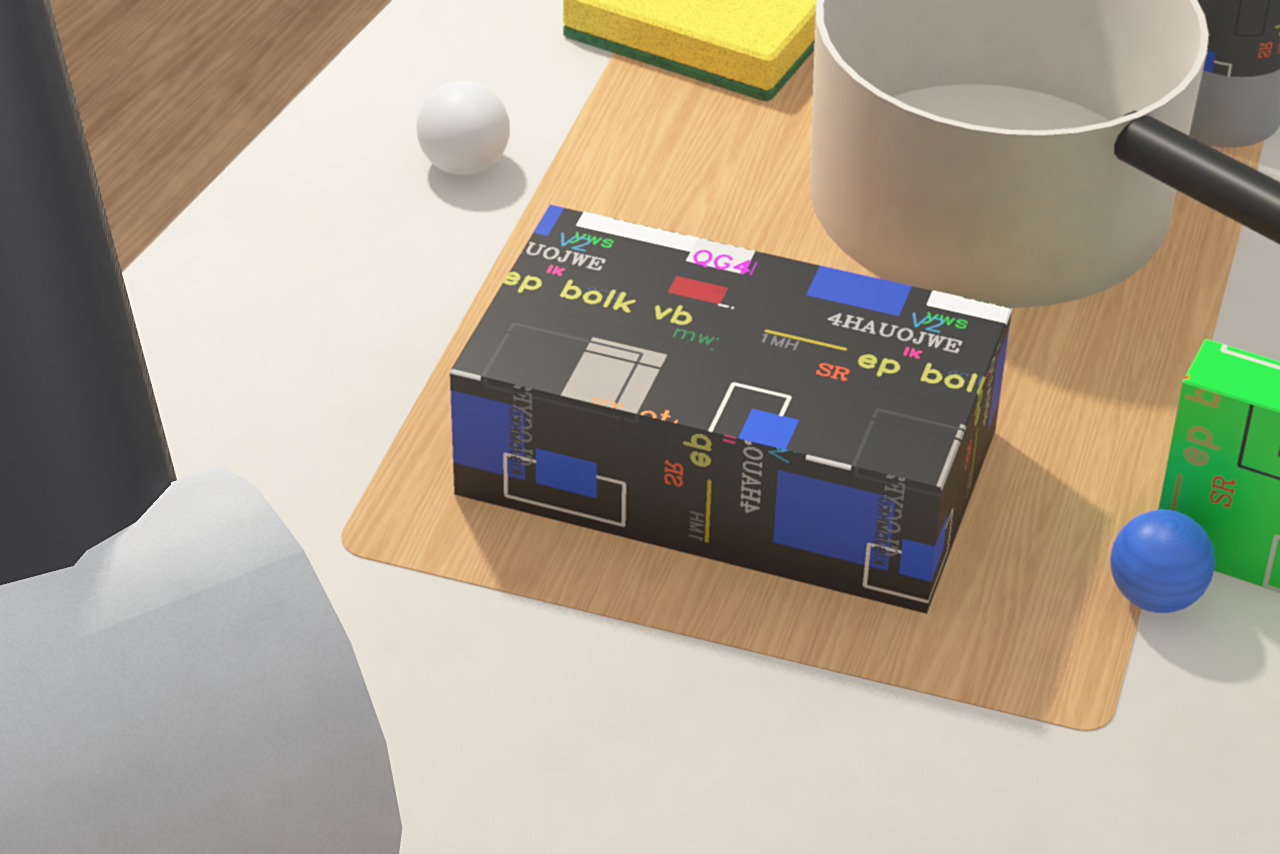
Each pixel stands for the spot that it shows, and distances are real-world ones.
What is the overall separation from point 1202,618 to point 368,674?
323 mm

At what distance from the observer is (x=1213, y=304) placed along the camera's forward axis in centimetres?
125.4

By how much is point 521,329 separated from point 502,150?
19.4 cm

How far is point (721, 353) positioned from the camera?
3.676 ft

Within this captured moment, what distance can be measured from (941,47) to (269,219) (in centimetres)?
32.6

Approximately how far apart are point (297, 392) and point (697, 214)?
0.689ft

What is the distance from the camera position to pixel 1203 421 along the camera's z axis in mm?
1086

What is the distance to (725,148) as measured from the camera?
1333 millimetres

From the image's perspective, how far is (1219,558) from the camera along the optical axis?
1.125 m

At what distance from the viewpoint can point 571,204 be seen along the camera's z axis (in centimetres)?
129.9

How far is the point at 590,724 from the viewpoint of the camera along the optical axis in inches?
42.01

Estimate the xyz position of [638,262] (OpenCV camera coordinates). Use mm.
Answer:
(-1, -67, 1162)

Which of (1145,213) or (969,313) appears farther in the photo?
(1145,213)

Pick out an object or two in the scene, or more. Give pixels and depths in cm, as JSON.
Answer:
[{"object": "ball", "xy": [1162, 561], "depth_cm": 108.7}, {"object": "pot", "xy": [1015, 184], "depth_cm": 120.3}]

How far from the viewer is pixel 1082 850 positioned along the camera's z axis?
102.6cm

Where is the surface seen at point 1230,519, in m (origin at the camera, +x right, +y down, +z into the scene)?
(0.229, 0.036, 1.110)

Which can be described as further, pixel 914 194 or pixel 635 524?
pixel 914 194

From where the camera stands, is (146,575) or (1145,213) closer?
(146,575)
